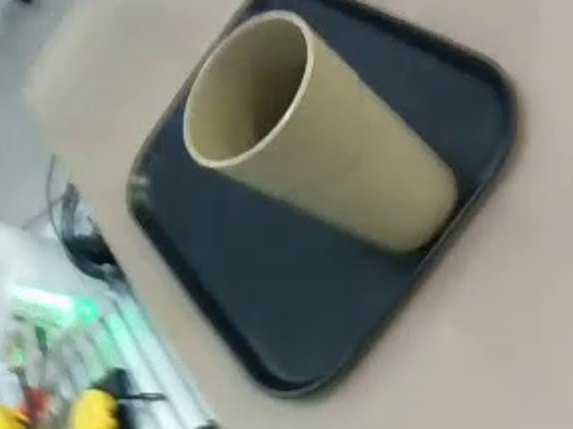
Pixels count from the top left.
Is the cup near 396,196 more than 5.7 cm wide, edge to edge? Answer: Yes
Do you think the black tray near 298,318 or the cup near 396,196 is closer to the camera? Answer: The cup
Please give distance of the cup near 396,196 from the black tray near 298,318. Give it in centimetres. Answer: 13.1 cm
